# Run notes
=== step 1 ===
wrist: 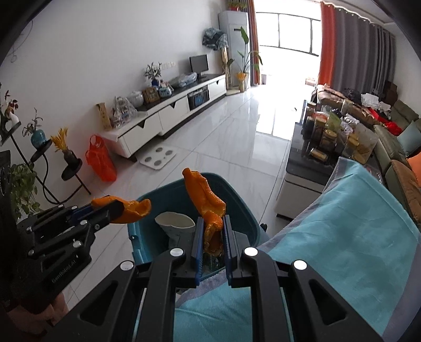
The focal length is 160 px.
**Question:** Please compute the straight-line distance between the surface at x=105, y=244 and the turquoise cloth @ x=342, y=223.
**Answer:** 123.0cm

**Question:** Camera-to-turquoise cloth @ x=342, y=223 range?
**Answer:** 16.2cm

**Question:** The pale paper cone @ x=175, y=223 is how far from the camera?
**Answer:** 31.3cm

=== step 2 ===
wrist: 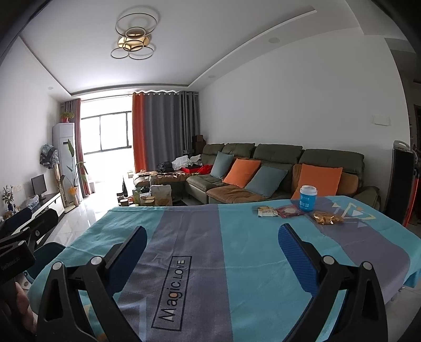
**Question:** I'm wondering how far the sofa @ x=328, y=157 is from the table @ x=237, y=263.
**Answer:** 148.5cm

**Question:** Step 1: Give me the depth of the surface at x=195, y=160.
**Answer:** 141.3cm

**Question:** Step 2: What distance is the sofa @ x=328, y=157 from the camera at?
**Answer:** 123.2cm

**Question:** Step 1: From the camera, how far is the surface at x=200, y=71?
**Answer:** 209.6cm

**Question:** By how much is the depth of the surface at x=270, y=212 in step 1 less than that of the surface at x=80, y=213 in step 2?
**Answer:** 110.3cm

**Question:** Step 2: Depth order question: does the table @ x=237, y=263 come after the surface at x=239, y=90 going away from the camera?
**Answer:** No

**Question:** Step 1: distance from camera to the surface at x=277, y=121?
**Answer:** 187.6cm

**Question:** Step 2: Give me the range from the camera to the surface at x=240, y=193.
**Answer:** 166.5cm

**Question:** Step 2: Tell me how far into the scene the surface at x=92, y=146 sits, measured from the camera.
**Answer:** 318.0cm

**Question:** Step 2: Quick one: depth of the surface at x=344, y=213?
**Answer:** 37.8cm

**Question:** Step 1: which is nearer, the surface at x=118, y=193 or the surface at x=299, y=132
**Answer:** The surface at x=299, y=132

